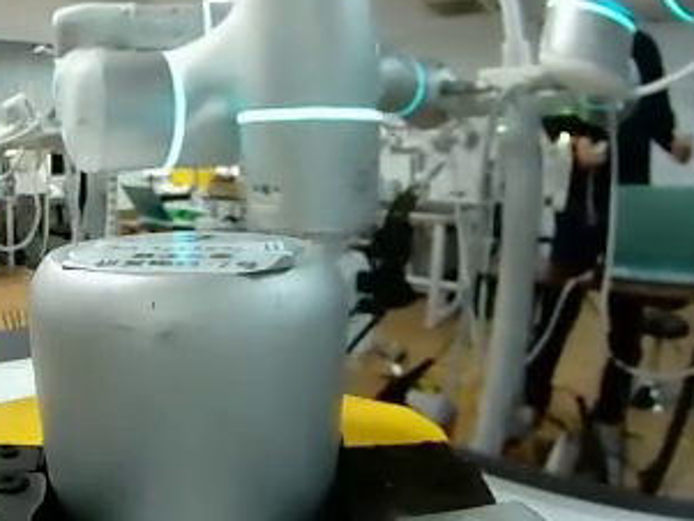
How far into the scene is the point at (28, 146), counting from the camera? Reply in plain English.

The depth is 1.32 m.

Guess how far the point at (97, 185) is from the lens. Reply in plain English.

Roughly 2.10 m.

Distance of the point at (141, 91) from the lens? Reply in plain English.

About 0.32 m from the camera.

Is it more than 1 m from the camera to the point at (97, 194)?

Yep.

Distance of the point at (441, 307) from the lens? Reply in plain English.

3.47 m or so.

